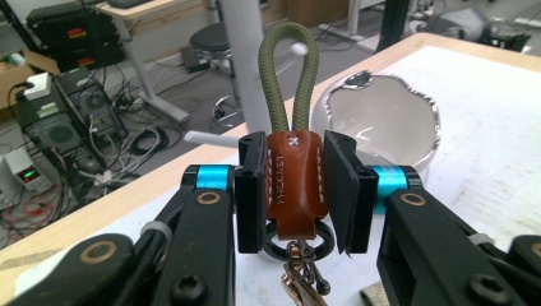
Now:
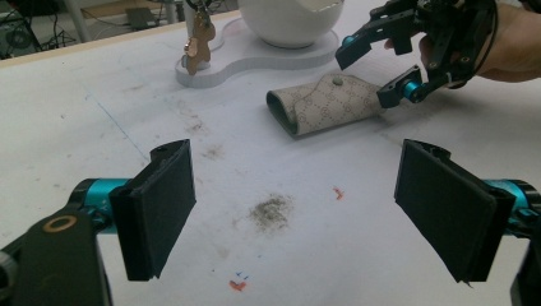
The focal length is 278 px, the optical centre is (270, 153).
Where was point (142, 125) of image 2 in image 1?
out of view
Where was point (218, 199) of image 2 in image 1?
out of view
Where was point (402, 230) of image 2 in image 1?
out of view
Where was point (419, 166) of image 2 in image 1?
on the gripper
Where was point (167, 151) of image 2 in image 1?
on the gripper
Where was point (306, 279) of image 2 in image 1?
out of view
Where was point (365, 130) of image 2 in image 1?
out of view
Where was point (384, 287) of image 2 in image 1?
out of view
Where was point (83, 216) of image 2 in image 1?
on the gripper
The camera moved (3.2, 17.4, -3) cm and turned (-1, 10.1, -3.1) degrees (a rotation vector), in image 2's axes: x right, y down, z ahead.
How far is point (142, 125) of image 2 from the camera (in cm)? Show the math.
Same point in image 1: out of view, so can't triangulate
Depth ≈ 25.5 cm
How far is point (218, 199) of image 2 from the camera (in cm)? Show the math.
Same point in image 1: out of view, so can't triangulate
Depth ≈ 20.0 cm
